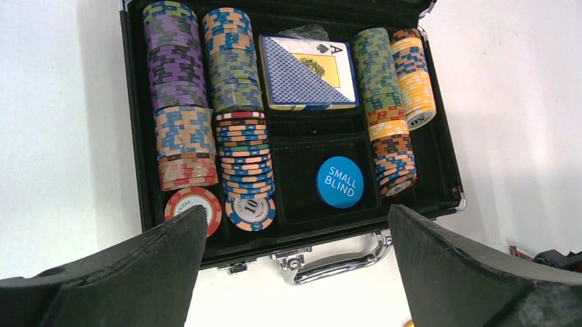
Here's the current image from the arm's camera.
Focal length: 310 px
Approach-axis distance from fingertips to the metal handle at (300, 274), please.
0.023 m along the approach axis.

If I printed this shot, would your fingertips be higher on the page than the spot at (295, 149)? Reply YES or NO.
NO.

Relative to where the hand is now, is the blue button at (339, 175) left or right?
Hmm, right.

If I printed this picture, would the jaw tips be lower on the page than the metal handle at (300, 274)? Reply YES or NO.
NO.

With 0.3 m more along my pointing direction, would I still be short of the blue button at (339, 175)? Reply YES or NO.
NO

